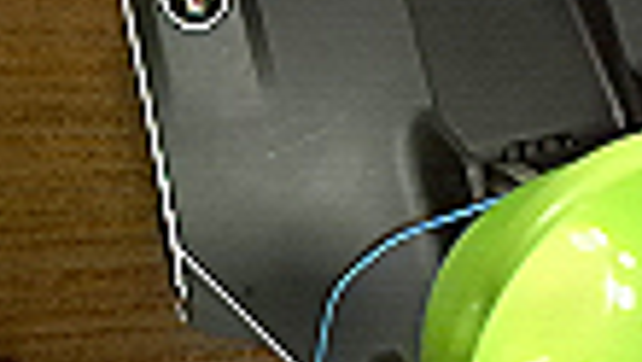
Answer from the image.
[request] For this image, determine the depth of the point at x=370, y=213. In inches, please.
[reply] 16.3
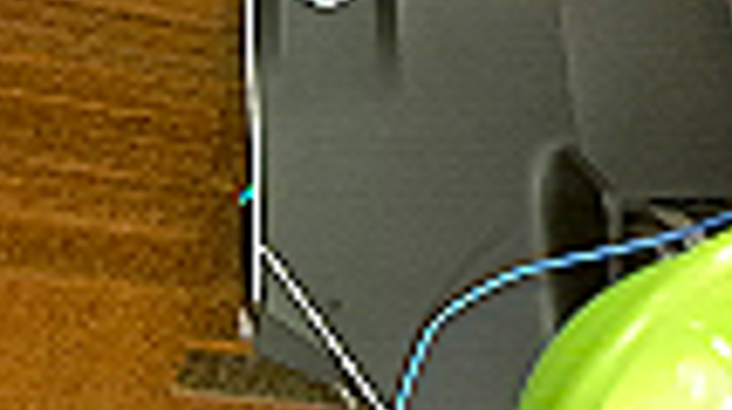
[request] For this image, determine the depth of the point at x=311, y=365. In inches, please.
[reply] 15.8
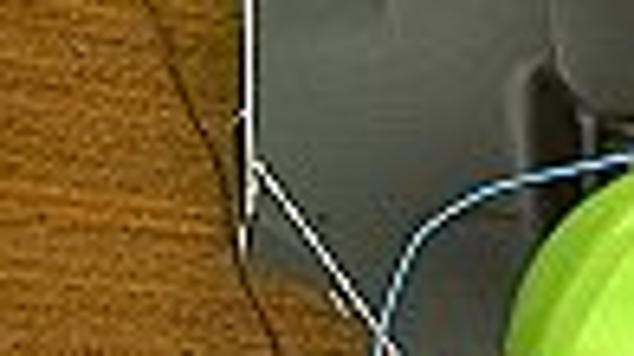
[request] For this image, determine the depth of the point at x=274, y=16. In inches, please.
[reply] 16.5
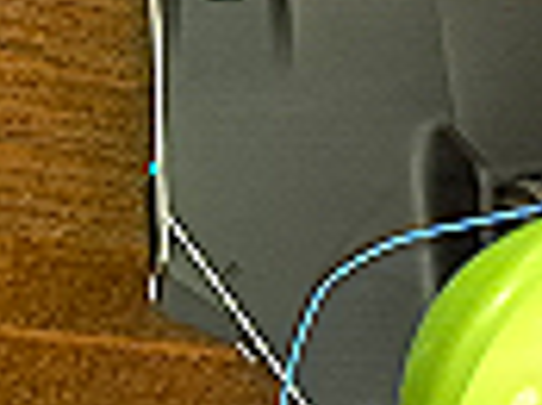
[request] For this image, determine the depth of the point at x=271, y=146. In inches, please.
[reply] 16.5
